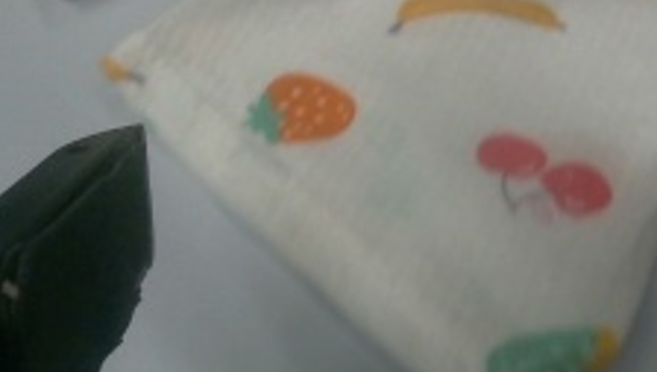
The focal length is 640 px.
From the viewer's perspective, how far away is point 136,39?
0.20 metres

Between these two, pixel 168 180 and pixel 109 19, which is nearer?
pixel 168 180

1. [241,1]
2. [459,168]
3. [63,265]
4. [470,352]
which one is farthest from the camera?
[241,1]

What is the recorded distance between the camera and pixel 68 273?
0.238 ft

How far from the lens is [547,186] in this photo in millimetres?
155

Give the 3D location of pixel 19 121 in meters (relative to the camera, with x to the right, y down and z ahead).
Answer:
(-0.092, -0.019, 0.191)

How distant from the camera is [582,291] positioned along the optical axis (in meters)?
0.14

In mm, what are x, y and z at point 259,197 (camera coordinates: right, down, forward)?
(-18, 3, 166)

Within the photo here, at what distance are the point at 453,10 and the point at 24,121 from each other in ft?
0.43

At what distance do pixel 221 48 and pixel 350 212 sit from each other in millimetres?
70

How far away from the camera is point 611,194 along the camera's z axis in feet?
0.50

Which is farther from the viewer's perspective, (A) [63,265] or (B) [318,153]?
(B) [318,153]

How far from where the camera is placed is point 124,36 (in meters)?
0.20

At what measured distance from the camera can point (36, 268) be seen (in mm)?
67

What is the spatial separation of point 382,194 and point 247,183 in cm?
3.6

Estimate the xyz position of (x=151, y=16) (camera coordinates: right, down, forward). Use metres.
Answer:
(-0.057, -0.055, 0.203)

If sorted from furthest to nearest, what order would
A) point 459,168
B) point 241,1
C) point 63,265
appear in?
point 241,1
point 459,168
point 63,265

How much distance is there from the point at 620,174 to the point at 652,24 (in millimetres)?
51

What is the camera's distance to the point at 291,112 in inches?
6.97

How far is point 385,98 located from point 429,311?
6.0cm

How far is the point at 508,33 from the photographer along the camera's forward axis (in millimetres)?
178

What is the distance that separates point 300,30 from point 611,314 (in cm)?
11.5

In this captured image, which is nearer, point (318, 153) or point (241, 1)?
point (318, 153)
